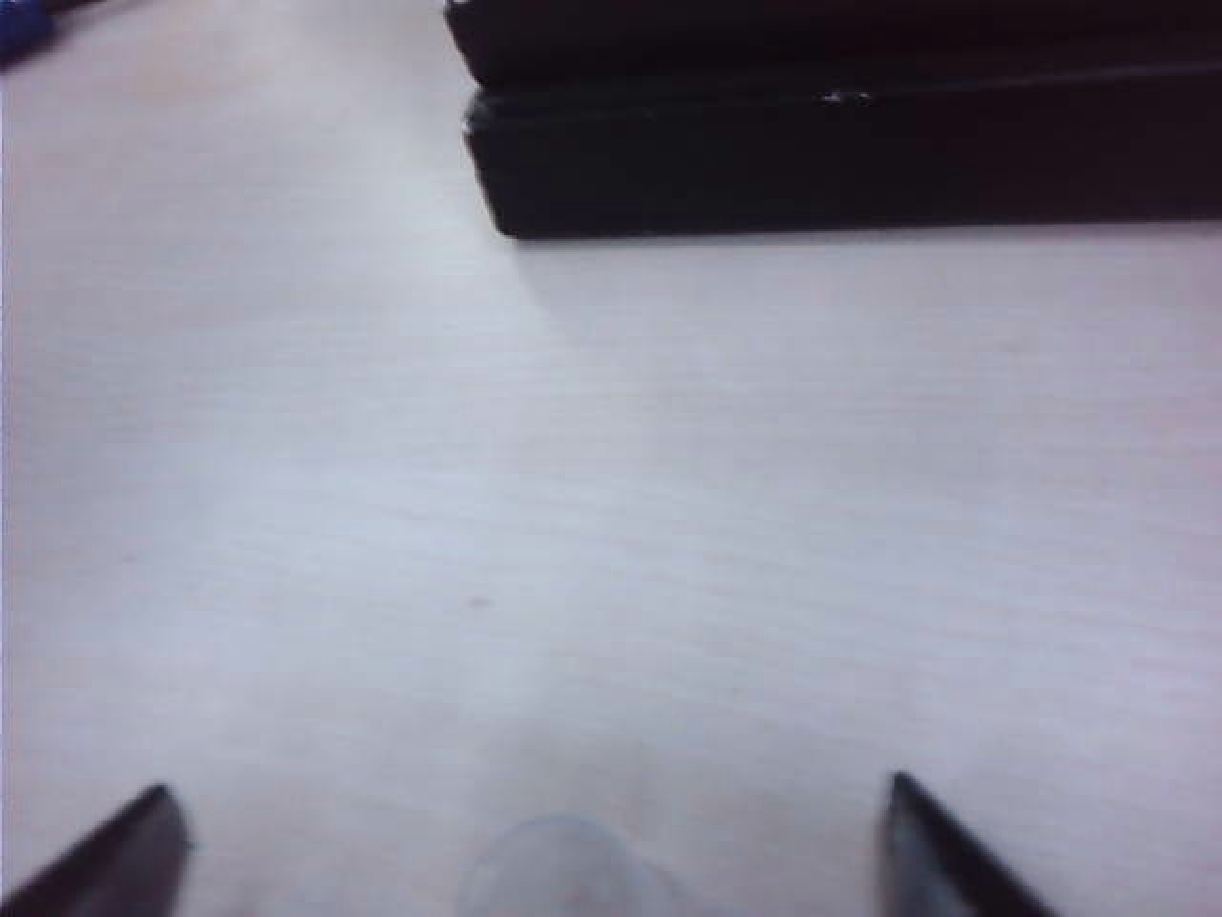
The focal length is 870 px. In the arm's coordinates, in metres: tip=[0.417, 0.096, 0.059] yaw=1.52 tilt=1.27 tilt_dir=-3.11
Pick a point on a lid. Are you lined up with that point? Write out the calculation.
Lid: pixel (558, 870)
Where the gripper would land, going straight down: (595, 854)
Gap right in the picture ≈ -0.005 m
Gap up in the picture ≈ -0.001 m
Picture right, in the arm's axes = (cos(yaw), sin(yaw)) = (cos(1.52), sin(1.52)) = (0.051, 0.999)
Picture up, in the arm's axes = (-sin(yaw), cos(yaw)) = (-0.999, 0.051)
Move = gap right × picture right + gap up × picture up = -0.005 × (0.051, 0.999) + (-0.001) × (-0.999, 0.051) = (0.001, -0.005) m
Goal = tip + move = (0.417, 0.096) + (0.001, -0.005) = (0.418, 0.091) m
Length of the move = √(0.001² + (-0.005)²) = 0.005 m
Lined up (within 0.02 m)? 0.005 < 0.02, so yes
